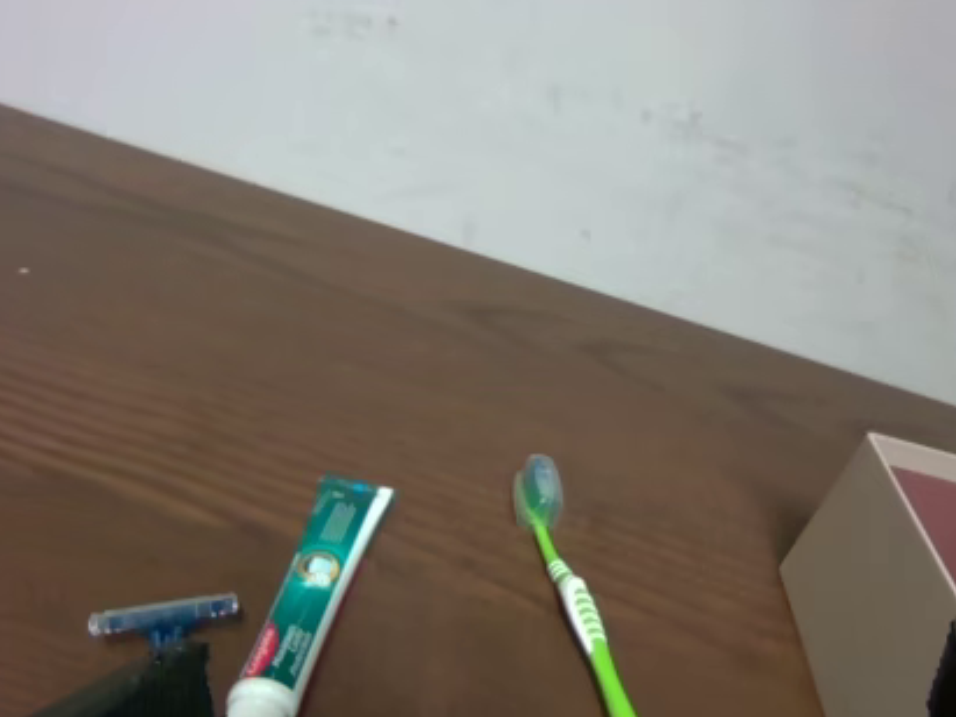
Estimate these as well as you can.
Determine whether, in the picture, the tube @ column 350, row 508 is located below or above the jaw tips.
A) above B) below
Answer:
A)
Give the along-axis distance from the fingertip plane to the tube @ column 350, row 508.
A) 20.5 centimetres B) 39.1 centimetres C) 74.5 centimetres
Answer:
A)
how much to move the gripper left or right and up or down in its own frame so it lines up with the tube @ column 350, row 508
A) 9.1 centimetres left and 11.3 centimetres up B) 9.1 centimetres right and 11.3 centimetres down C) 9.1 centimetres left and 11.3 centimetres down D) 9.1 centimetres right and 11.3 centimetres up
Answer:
C)
